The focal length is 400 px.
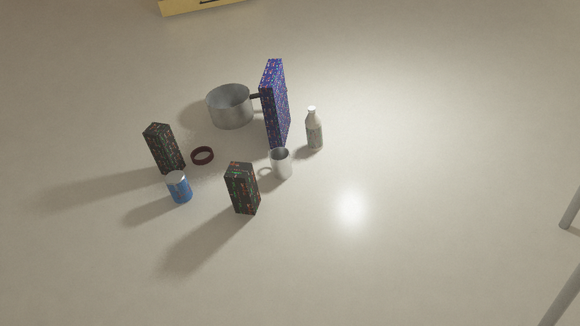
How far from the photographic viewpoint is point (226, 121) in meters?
1.74

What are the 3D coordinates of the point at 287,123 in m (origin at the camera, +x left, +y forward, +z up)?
(0.010, 1.697, 0.165)

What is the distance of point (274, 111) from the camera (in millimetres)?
1489

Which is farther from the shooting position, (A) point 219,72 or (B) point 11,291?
(A) point 219,72

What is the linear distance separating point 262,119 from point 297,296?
0.87m

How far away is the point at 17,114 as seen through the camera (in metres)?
2.09

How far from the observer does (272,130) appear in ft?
5.10

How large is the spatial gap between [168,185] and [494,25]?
189.2 cm

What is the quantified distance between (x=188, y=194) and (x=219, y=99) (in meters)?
0.57

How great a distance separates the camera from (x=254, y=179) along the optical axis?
1.36 metres

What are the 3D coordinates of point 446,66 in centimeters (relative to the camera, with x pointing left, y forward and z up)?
(-75.4, 193.1, 46.2)

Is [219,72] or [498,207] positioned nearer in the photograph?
[498,207]

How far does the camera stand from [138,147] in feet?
5.79

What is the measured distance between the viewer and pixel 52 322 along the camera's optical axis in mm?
1193

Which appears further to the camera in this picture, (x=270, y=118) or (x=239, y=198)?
(x=270, y=118)

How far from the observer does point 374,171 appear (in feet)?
4.88

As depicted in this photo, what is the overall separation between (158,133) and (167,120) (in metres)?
0.45

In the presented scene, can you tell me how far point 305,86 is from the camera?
1956 millimetres

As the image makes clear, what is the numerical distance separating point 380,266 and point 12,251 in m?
1.26

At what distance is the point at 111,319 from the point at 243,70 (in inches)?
54.29

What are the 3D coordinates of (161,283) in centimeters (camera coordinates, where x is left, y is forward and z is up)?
(39.8, 124.5, -37.4)
